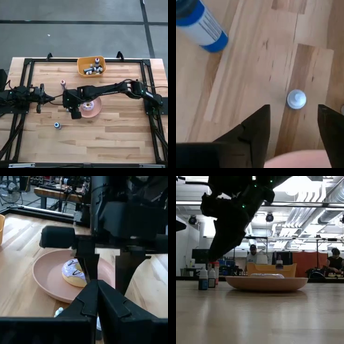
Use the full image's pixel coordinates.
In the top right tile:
Report the distance the small bottle at pixel <296, 99> lies ahead of the fingertips along the gripper's heading.
Answer:
Approx. 1.9 centimetres
Q: lateral offset of the small bottle at pixel <296, 99> from the end effector's fingertips.
Answer:
Right: 0.2 centimetres
